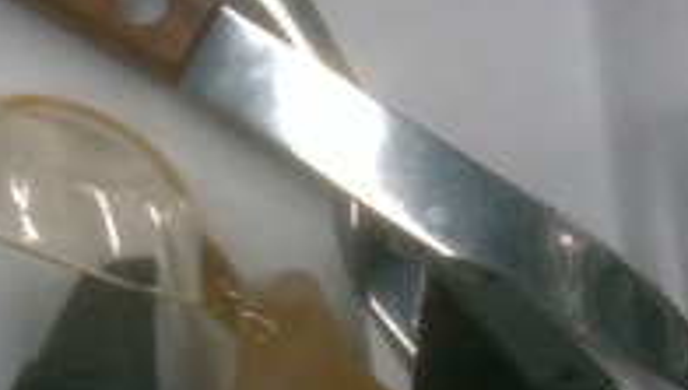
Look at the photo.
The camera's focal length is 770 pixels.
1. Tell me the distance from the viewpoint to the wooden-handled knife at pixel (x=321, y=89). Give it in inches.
4.3 inches, roughly.
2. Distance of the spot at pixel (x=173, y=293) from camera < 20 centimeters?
yes
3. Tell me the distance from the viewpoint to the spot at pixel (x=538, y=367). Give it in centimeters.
I'd say 7.3 centimeters.
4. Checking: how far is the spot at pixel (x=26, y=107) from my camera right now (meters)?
Roughly 0.099 meters from the viewpoint.
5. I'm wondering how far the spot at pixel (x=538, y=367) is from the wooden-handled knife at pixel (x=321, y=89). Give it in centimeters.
Around 5.2 centimeters.
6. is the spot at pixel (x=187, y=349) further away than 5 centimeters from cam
yes
